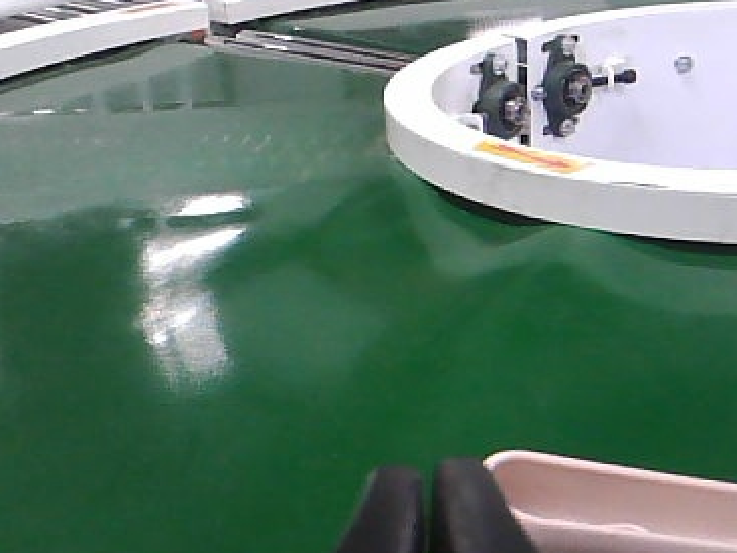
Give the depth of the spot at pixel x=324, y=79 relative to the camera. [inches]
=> Roughly 41.6 inches from the viewpoint.
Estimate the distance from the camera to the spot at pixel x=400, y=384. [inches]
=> Estimated at 18.3 inches.
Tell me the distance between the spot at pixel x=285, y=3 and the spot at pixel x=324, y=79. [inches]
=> My estimate is 16.8 inches.
